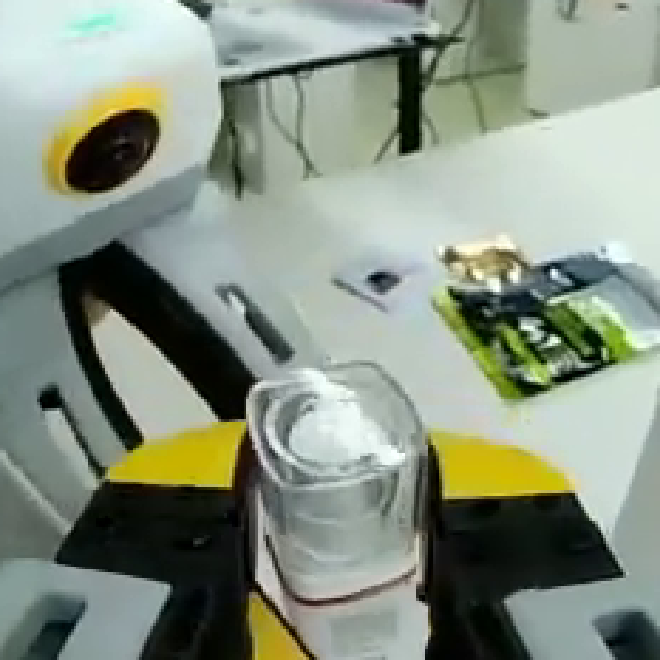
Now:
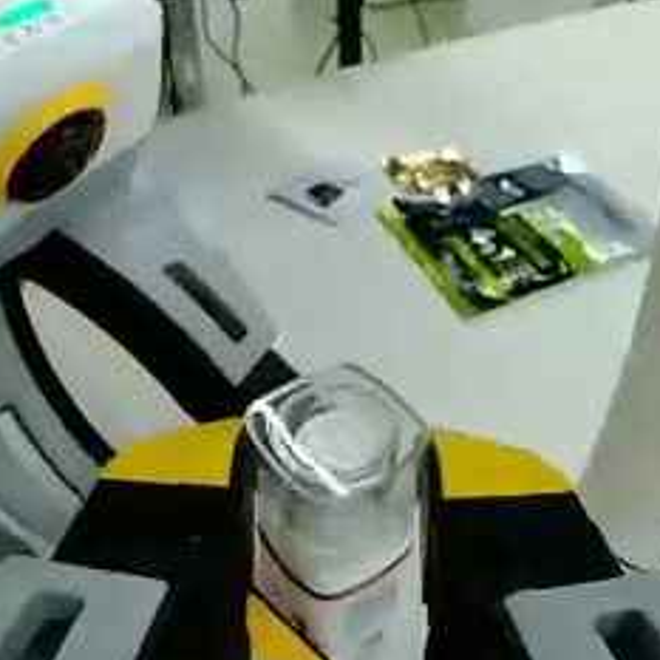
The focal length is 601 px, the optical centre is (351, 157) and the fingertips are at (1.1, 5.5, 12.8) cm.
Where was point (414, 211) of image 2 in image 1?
[468, 299]
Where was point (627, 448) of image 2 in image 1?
[641, 530]
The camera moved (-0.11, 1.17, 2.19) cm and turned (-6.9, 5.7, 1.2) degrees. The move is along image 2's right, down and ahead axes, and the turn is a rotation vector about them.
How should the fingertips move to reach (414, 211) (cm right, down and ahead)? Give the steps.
Match in image 1: (468, 299)
Lens distortion: too large to triangulate
Depth ≈ 38.2 cm
Right of the camera = (x - centre x) · depth / focal length = (414 - 351) · 38.2 / 601 = 4.0 cm
Down from the camera = (y - centre y) · depth / focal length = (211 - 157) · 38.2 / 601 = 3.4 cm
From the fingertips = (right, down, depth) - fingertips = (4.0, 3.4, 38.2) - (1.1, 5.5, 12.8) = (2.9, -2.1, 25.4) cm
Is that point where the fingertips would close? no
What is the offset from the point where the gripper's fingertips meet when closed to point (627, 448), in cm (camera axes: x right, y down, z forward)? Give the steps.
Match in image 1: (641, 530)
Lens distortion: too large to triangulate
Depth ≈ 13.5 cm
Right of the camera ≈ 7.4 cm
Down from the camera ≈ 7.8 cm
From the fingertips = (right, down, depth) - fingertips = (7.4, 7.8, 13.5) - (1.1, 5.5, 12.8) = (6.3, 2.3, 0.7) cm
Is that point where the fingertips would close? no
